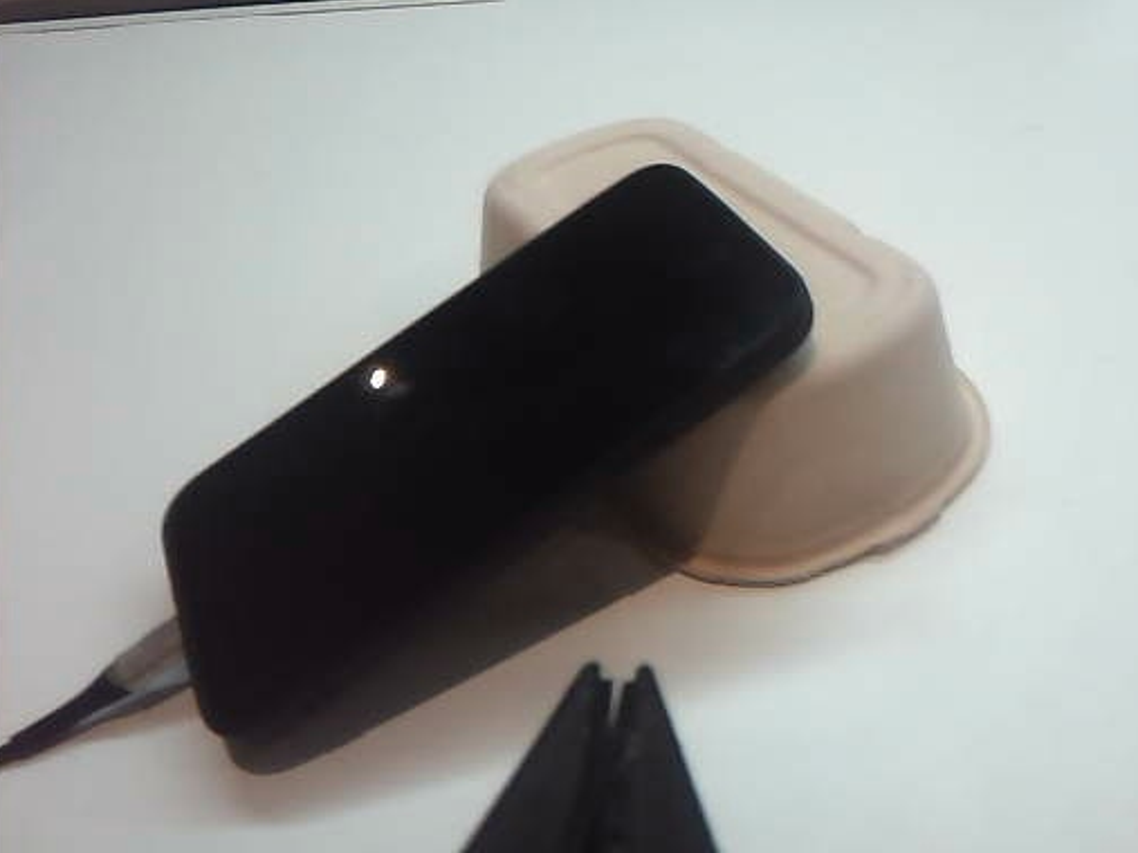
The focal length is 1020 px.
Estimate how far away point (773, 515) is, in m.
0.250
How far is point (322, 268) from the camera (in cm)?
38.6
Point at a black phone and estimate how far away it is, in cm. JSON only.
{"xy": [411, 477], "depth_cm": 23.9}
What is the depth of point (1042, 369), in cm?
31.5
